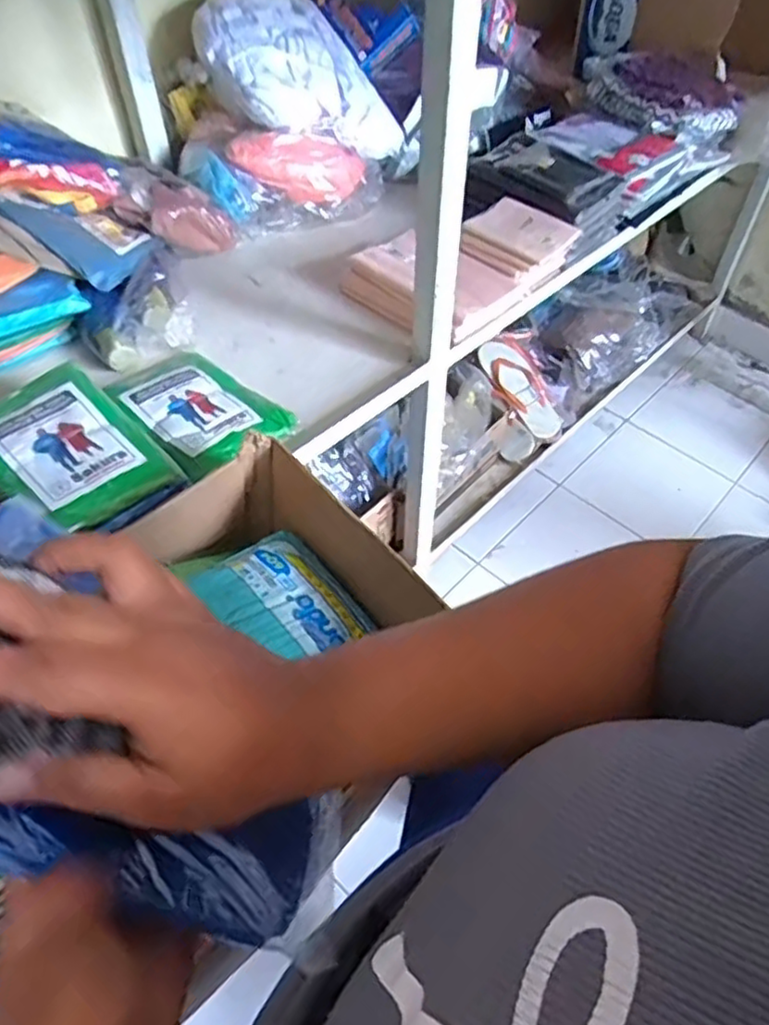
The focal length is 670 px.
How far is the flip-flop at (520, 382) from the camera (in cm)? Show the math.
Opposite edges: (492, 339), (553, 440)
Physical size ≈ 25.5 cm
Apparent size = √((553 − 492)² + (440 − 339)²) = 118 px
Distance from the camera = focal length × physical size / apparent size = 670 × 25.5 / 118 = 144.8 cm
